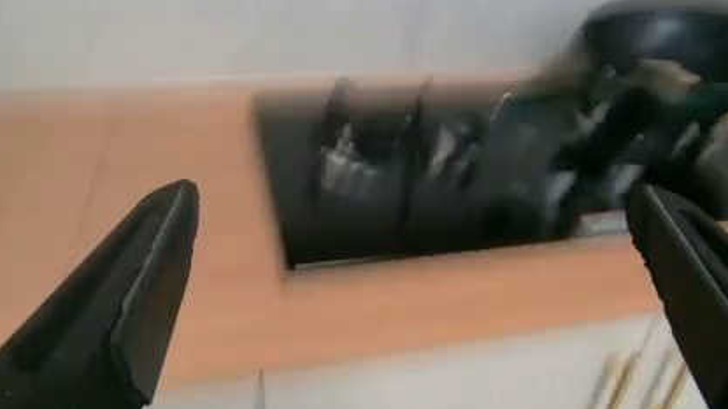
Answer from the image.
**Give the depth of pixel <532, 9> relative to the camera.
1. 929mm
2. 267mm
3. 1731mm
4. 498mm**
1. 929mm

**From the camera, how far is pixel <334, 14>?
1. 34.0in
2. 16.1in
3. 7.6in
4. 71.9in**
1. 34.0in

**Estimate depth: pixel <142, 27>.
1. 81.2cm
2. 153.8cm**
1. 81.2cm

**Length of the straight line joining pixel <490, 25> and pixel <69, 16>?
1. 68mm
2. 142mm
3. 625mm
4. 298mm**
3. 625mm

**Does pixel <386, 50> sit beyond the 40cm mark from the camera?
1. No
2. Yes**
2. Yes

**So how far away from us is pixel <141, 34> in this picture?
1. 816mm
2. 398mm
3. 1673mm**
1. 816mm

